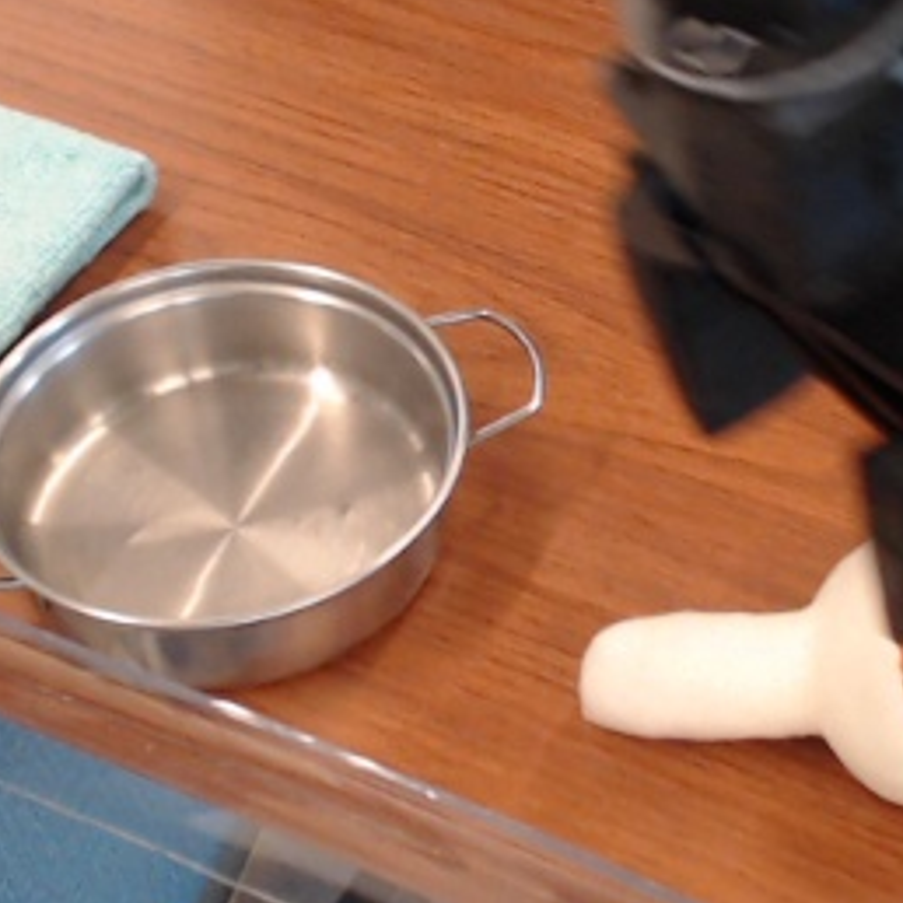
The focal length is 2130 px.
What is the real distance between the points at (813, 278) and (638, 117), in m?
0.051
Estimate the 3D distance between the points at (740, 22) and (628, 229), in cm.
7.7
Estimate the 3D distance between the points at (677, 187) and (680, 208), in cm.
1.7
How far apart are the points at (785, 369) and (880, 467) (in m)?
0.076
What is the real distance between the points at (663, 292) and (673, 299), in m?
0.003
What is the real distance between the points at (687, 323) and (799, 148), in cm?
7.8
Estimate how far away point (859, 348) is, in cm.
29.1
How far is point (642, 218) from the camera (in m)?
0.336
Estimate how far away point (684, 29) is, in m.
0.271
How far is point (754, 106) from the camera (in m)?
0.266
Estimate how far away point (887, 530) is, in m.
0.306
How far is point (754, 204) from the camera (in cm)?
29.1
